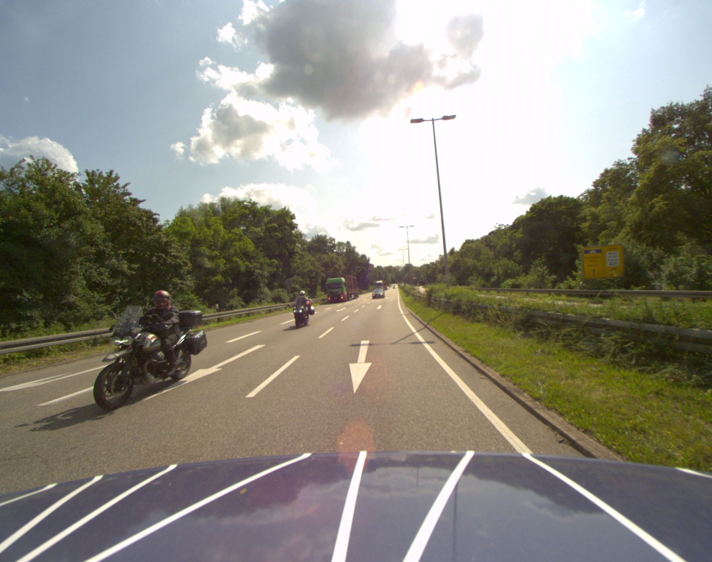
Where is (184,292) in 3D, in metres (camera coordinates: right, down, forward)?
(-12.02, 0.89, 22.57)

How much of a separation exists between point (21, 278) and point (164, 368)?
10905 millimetres

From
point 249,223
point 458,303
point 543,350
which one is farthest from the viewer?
point 249,223

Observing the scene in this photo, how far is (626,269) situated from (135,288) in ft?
99.8

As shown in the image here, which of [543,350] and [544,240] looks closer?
[543,350]

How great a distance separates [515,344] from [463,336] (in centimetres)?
169

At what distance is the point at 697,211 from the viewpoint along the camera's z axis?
26.5m

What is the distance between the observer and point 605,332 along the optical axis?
5226 millimetres

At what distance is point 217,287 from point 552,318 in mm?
29411

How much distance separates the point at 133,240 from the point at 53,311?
9.22 meters

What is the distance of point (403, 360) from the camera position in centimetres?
734

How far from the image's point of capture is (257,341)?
38.0 ft

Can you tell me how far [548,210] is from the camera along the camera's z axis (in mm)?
57181

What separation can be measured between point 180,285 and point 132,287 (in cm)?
424

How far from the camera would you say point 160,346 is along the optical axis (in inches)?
216

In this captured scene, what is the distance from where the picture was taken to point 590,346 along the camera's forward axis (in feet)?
17.6

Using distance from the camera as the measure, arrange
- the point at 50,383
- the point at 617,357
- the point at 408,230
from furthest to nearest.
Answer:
the point at 408,230 > the point at 50,383 > the point at 617,357

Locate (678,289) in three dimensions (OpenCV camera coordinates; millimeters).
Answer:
(18476, 523, 17658)

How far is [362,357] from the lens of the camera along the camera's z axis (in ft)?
25.4

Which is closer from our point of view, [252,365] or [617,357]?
[617,357]

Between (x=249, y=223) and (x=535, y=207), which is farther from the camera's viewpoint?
(x=535, y=207)

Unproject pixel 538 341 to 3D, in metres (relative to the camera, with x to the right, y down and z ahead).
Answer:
(4.09, 1.38, 6.95)

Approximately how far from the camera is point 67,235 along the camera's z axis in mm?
12684
